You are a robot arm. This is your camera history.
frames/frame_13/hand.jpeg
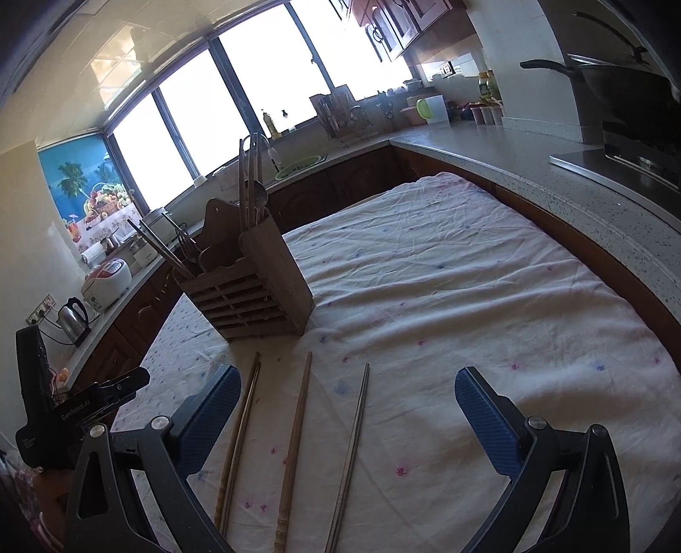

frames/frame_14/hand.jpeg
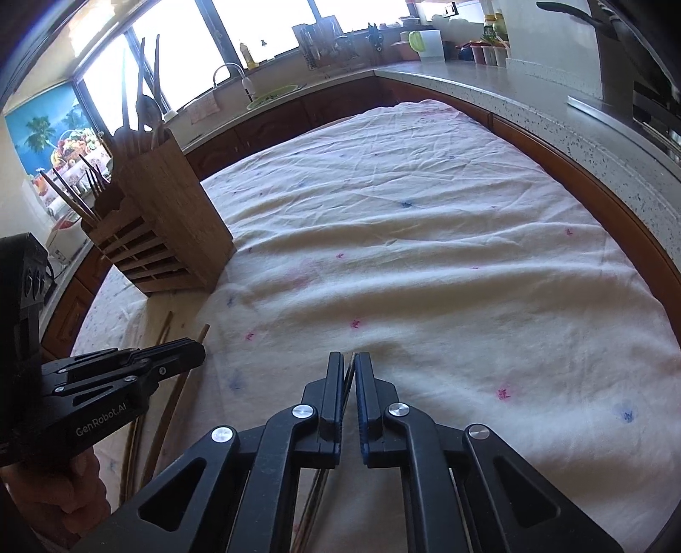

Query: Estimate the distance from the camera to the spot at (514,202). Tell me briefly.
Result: Approximately 17.2 centimetres.
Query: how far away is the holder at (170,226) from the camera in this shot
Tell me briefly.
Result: 17.3 centimetres or so.
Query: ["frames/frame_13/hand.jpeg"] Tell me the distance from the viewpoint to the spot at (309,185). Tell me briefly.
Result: That's 128.7 centimetres.
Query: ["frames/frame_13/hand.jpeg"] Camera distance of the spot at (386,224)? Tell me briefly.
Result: Approximately 46.3 centimetres.
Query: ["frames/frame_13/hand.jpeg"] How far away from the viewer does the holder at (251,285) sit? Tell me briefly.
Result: I'd say 27.7 centimetres.
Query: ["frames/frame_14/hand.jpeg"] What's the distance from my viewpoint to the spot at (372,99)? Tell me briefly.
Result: The depth is 96.6 centimetres.
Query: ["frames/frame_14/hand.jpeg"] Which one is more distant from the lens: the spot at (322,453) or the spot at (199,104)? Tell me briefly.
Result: That's the spot at (199,104).
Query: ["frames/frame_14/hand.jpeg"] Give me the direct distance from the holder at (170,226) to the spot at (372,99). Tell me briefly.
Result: Roughly 118.2 centimetres in a straight line.
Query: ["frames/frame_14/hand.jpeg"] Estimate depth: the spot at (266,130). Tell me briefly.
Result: Estimated at 105.3 centimetres.
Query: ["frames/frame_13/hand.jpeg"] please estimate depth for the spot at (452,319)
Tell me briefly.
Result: I'd say 23.8 centimetres.
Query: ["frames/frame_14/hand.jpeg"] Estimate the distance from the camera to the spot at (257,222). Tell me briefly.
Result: That's 27.0 centimetres.
